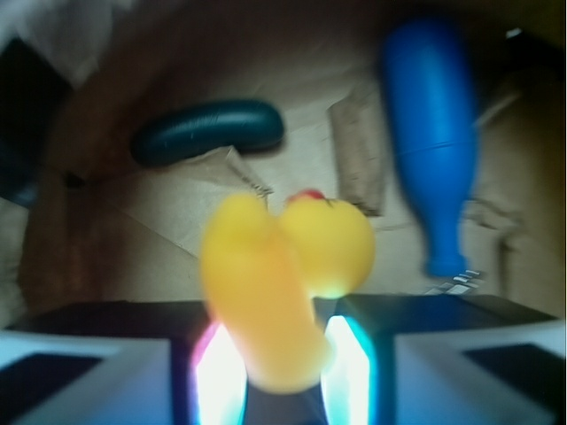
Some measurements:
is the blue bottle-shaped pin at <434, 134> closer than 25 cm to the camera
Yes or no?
yes
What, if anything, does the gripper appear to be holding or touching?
A blurry yellow-orange object
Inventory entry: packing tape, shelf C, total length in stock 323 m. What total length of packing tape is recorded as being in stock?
323 m
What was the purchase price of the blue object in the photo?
The price of the blue object cannot be determined from the photo.
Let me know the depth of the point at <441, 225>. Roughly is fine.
13 cm
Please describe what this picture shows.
The picture shows a gripper with a yellow-orange object between its fingers, above a brown papery surface on which a blue bottle-shaped object, a dark green elongated object and pieces of brown material are lying.
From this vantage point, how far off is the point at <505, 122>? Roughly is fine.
14 cm
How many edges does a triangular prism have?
A triangular prism has nine edges.
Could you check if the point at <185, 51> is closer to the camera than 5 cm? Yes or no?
no
